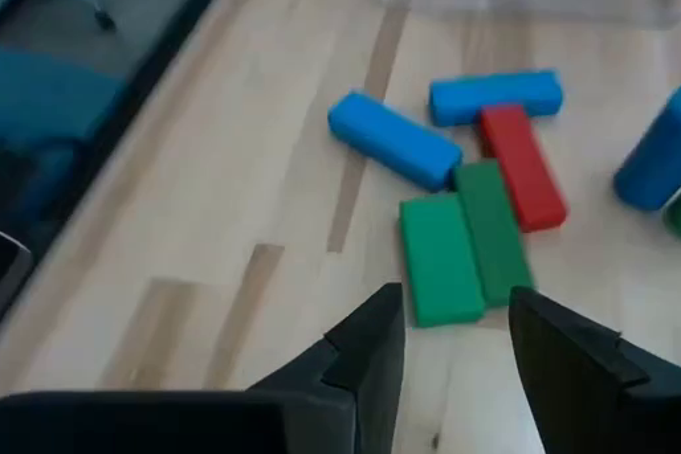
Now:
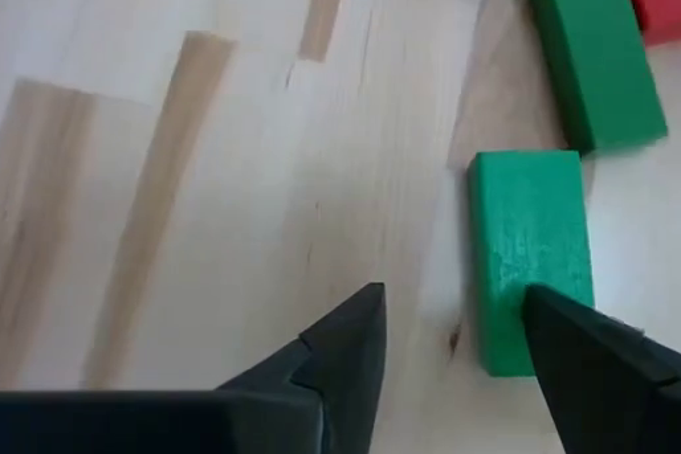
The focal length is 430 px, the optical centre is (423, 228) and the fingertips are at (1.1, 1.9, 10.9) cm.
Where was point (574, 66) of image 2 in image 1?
[479, 249]
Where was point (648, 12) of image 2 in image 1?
[524, 214]
